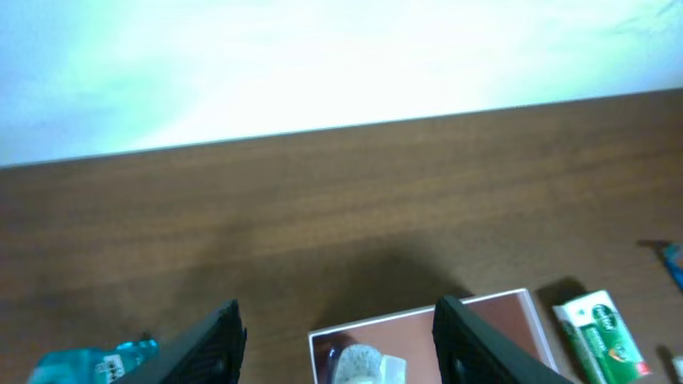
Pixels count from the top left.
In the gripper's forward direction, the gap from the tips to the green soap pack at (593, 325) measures 19.1 cm.
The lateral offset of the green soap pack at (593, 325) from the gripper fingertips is 26.4 cm right.
